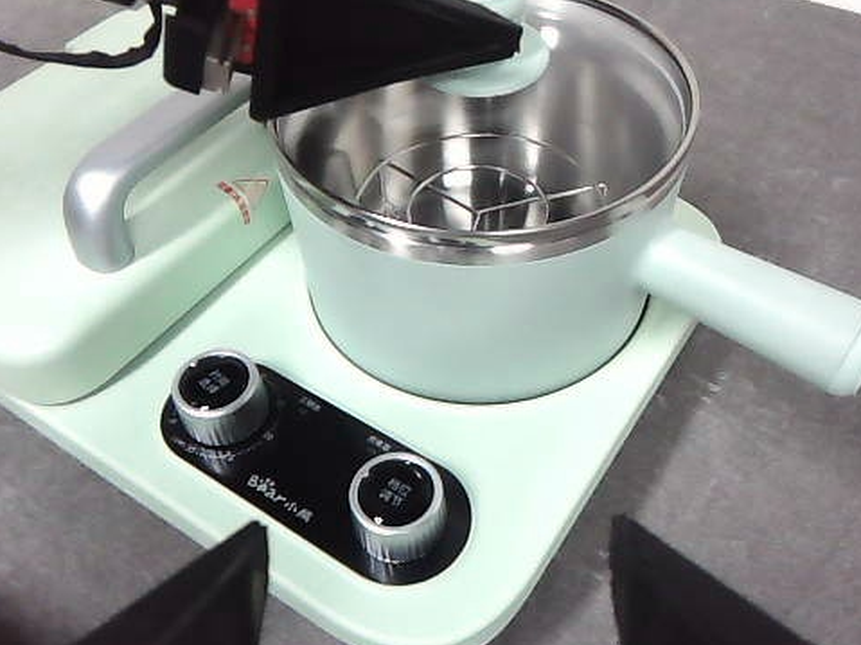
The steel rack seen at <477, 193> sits 0.261 m from the gripper's fingertips.
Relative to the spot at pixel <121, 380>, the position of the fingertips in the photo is lower.
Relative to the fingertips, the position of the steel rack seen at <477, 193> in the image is higher.
